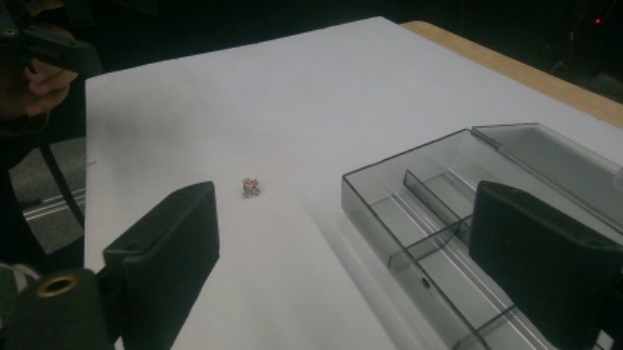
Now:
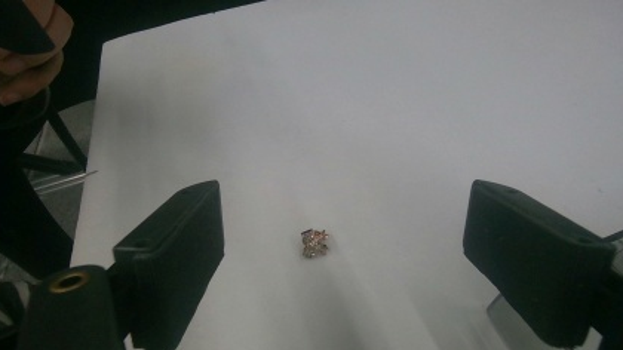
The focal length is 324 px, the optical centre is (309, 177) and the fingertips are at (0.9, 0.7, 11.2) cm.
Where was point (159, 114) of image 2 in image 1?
[140, 127]
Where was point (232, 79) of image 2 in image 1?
[193, 102]
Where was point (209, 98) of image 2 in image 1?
[178, 115]
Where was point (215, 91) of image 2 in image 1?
[182, 110]
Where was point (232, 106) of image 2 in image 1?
[195, 119]
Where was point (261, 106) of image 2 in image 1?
[216, 118]
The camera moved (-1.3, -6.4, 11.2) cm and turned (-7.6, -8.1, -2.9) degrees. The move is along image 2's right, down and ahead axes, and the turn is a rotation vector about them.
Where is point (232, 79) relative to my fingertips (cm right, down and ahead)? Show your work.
In image 1: (193, 102)
Lens distortion: small
With the camera's turn undone = (193, 102) rotated by (7.6, 8.1, 2.9) degrees = (244, 54)
Shift in y = 54 − 79 = -25 px
Pixels from centre = 54 − 177 = -123 px
Depth = (focal length × move down − pixels from centre × move ahead) / shift = (324 × (-6.4) − (-123) × 11.2) / (-25) = (-2073.6 − (-1377.6)) / (-25) = -696 / (-25) = 27.8 cm
Right of the camera = (x − centre x) × depth / focal length = (232 − 309) × 27.8 / 324 = -6.6 cm
Down from the camera = (y − centre y) × depth / focal length = (79 − 177) × 27.8 / 324 = -8.4 cm
From the fingertips = (right, down, depth) − fingertips = (-6.6, -8.4, 27.8) − (0.9, 0.7, 11.2) = (-7.5, -9.1, 16.6) cm
Is that point where the fingertips would close? no
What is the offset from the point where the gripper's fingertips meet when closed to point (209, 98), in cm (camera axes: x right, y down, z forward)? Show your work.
In image 1: (178, 115)
Lens distortion: small
With the camera's turn undone = (178, 115) rotated by (7.6, 8.1, 2.9) degrees = (229, 67)
Shift in y = 67 − 98 = -31 px
Pixels from centre = 67 − 177 = -110 px
Depth = (focal length × move down − pixels from centre × move ahead) / shift = (324 × (-6.4) − (-110) × 11.2) / (-31) = (-2073.6 − (-1232)) / (-31) = -841.6 / (-31) = 27.1 cm
Right of the camera = (x − centre x) × depth / focal length = (209 − 309) × 27.1 / 324 = -8.4 cm
Down from the camera = (y − centre y) × depth / focal length = (98 − 177) × 27.1 / 324 = -6.6 cm
From the fingertips = (right, down, depth) − fingertips = (-8.4, -6.6, 27.1) − (0.9, 0.7, 11.2) = (-9.3, -7.3, 15.9) cm
Is that point where the fingertips would close? no
